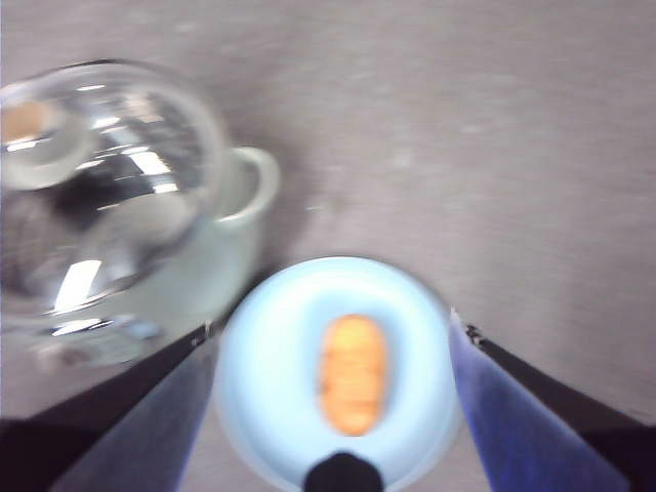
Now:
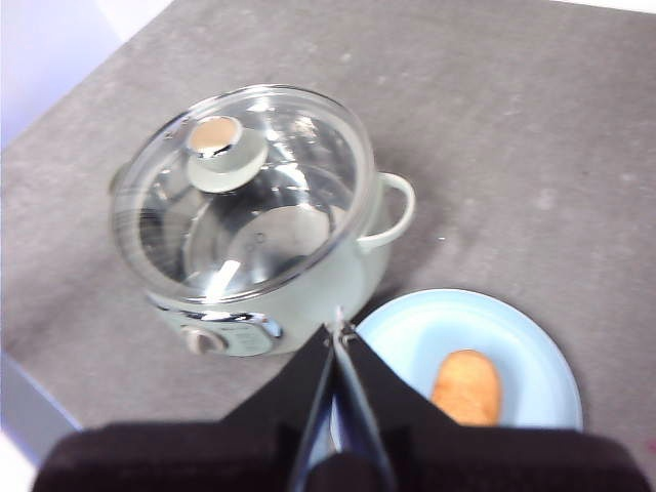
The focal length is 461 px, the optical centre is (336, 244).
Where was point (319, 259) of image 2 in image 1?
[179, 248]
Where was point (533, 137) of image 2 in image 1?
[385, 99]
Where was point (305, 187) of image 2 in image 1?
[158, 171]
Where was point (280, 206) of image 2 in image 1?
[132, 196]
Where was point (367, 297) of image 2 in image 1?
[243, 278]
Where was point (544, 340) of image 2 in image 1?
[418, 292]
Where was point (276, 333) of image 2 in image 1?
[146, 334]
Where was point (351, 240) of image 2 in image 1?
[210, 223]
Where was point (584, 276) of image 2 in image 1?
[445, 225]
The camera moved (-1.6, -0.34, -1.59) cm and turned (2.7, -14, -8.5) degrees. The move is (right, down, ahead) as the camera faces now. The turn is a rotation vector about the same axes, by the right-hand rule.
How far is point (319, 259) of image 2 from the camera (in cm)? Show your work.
Match in image 1: (179, 248)
Lens distortion: small
With the camera's turn undone = (179, 248) rotated by (-2.7, 14, 8.5) degrees = (296, 255)
Disparity in x = 296 - 319 = -23 px
Pixels from centre = 296 - 336 = -40 px
Depth = (focal length · move right - pixels from centre · move ahead) / disparity = (461 · (-1.6) - (-40) · (-1.59)) / (-23) = (-737.6 - 63.6) / (-23) = -801.2 / (-23) = 34.8 cm
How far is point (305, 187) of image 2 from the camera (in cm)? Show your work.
Match in image 1: (158, 171)
Lens distortion: small
With the camera's turn undone = (158, 171) rotated by (-2.7, 14, 8.5) degrees = (289, 181)
Disparity in x = 289 - 305 = -16 px
Pixels from centre = 289 - 336 = -47 px
Depth = (focal length · move right - pixels from centre · move ahead) / disparity = (461 · (-1.6) - (-47) · (-1.59)) / (-16) = (-737.6 - 74.73) / (-16) = -812.33 / (-16) = 50.8 cm
